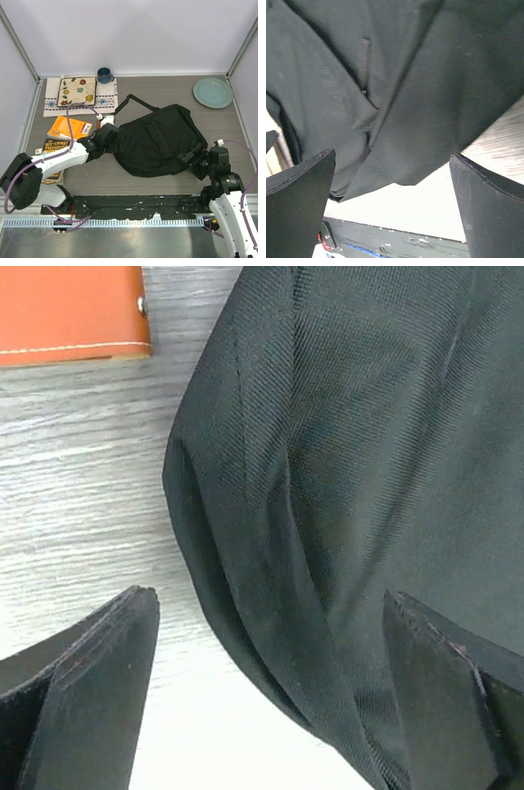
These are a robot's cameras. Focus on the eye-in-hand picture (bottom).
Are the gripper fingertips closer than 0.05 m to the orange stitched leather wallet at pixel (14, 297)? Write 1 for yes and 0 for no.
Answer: 0
